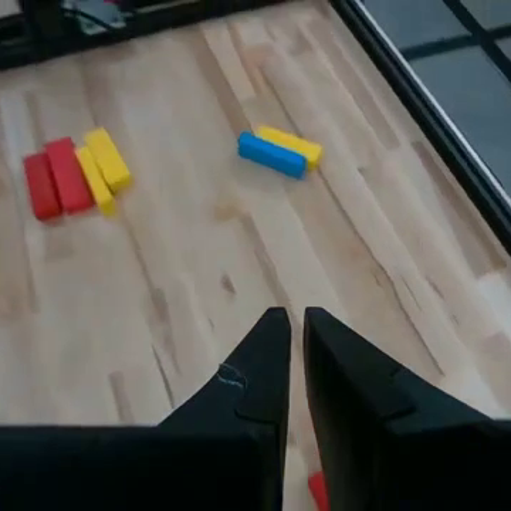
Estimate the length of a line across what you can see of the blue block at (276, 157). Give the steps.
True size ≈ 7.8 cm
Edges: (238, 142), (305, 169)
Apparent size = √((305 - 238)² + (169 - 142)²) = 72 px
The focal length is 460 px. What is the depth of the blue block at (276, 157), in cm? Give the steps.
Distance from the camera = focal length × true size / apparent size = 460 × 7.8 / 72 = 49.8 cm
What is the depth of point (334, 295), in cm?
44.2
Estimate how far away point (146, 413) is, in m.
0.39
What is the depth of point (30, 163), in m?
0.48
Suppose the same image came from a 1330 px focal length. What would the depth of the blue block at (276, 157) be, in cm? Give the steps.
Distance from the camera = focal length × true size / apparent size = 1330 × 7.8 / 72 = 144.1 cm
